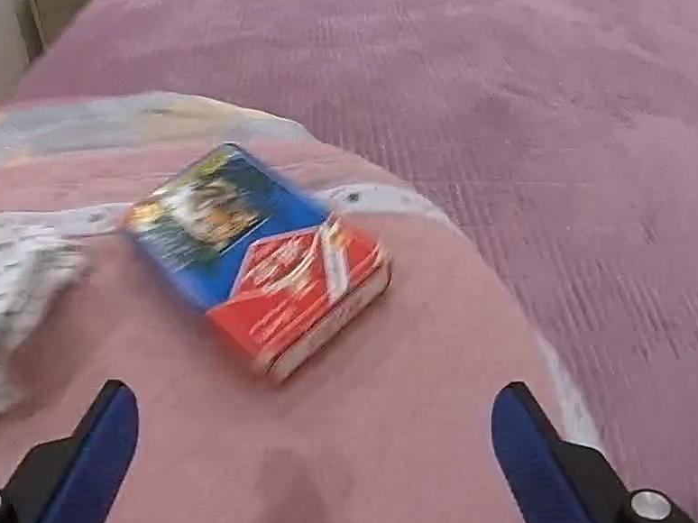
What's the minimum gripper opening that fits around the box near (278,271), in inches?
~2.3 inches.

